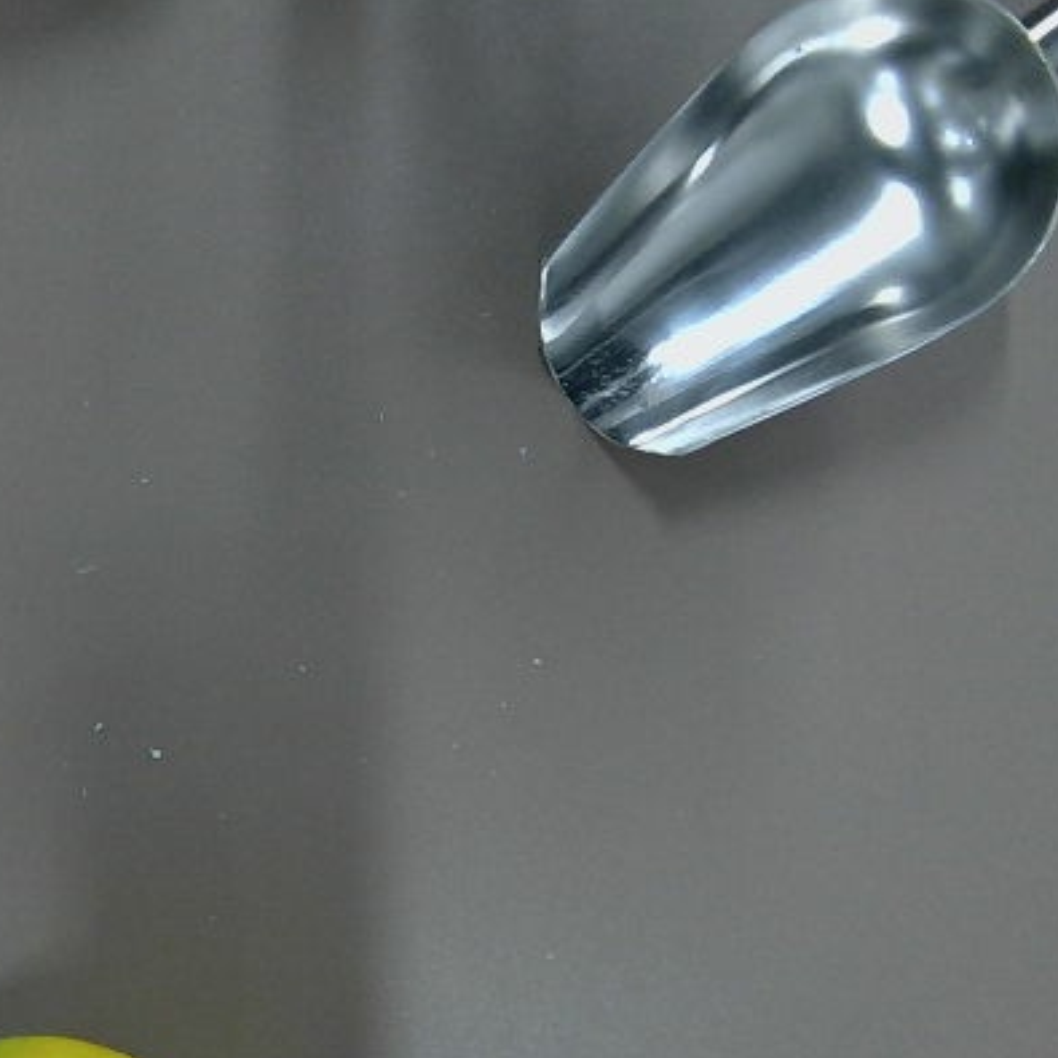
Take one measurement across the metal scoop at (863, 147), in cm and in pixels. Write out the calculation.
Actual span ≈ 9.7 cm
Opposite edges: (754, 38), (1006, 290)
Span in pixels = √((1006 − 754)² + (290 − 38)²) = 356 px
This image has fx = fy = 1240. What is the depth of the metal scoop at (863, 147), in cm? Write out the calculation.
Depth = focal length × actual span / span in pixels = 1240 × 9.7 / 356 = 33.8 cm
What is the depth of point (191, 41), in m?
0.38
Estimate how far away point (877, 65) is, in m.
0.34
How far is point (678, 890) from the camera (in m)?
0.36
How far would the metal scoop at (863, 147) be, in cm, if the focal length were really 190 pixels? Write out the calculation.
Depth = focal length × actual span / span in pixels = 190 × 9.7 / 356 = 5.2 cm
